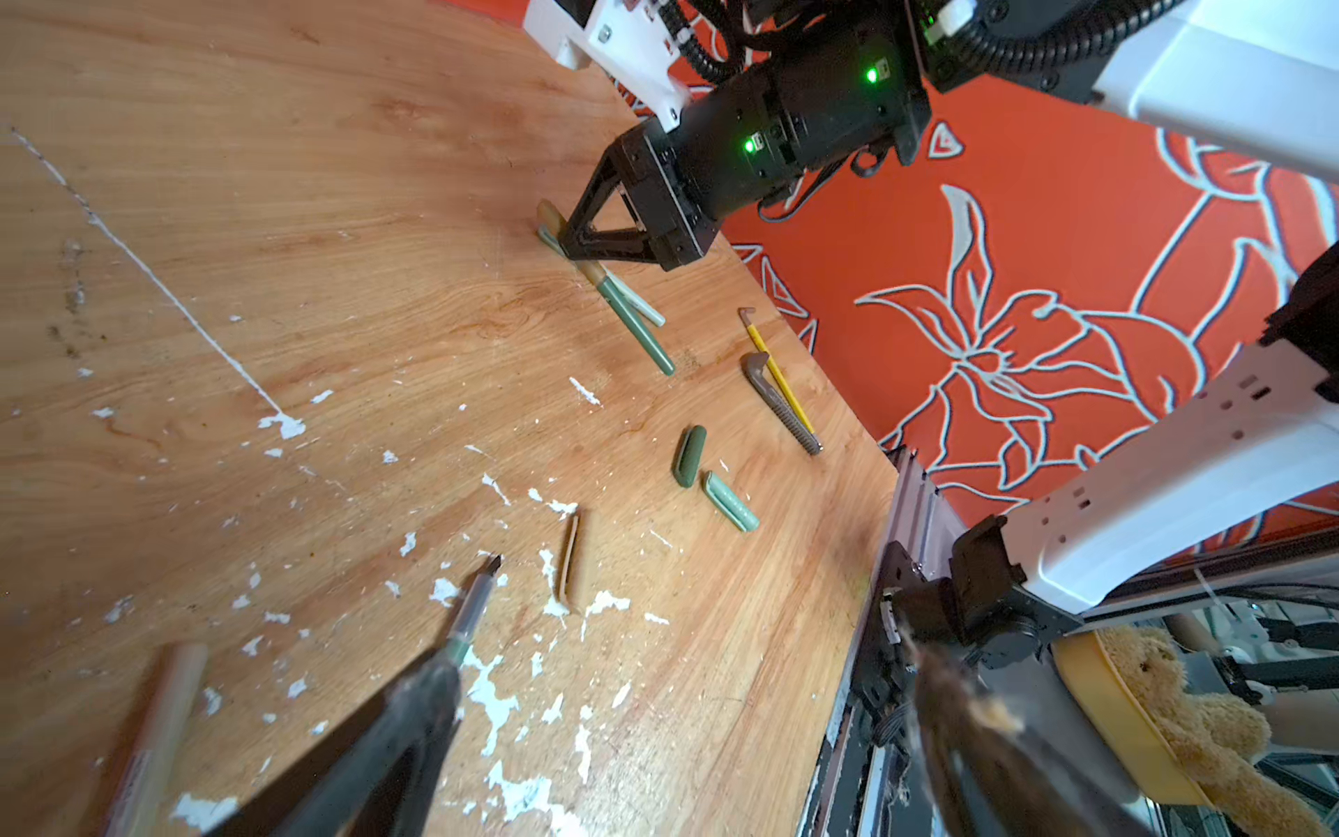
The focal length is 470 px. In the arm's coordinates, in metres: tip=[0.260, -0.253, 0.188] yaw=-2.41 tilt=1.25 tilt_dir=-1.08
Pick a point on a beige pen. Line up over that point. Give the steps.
Beige pen: at (146, 774)
Where the gripper would land: (431, 762)
Offset right in the image ≈ -0.087 m
Offset up in the image ≈ -0.008 m
Image right, in the arm's axes = (cos(yaw), sin(yaw)) = (cos(-2.41), sin(-2.41)) = (-0.744, -0.668)
Image up, in the arm's axes = (-sin(yaw), cos(yaw)) = (0.668, -0.744)
Move = offset right × image right + offset up × image up = -0.087 × (-0.744, -0.668) + (-0.008) × (0.668, -0.744) = (0.059, 0.064) m
New position = tip + move = (0.260, -0.253) + (0.059, 0.064) = (0.319, -0.189) m
Distance to move = √(0.059² + 0.064²) = 0.087 m
Lined up before the move (within 0.02 m)? 0.087 ≥ 0.02, so no
